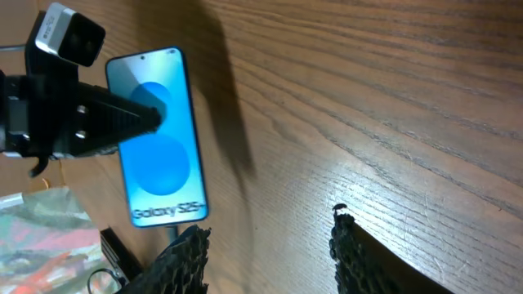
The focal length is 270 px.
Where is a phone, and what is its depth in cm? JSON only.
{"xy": [148, 77], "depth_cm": 23.6}
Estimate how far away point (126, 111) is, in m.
0.227
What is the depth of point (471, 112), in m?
0.140
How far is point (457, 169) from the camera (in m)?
0.150
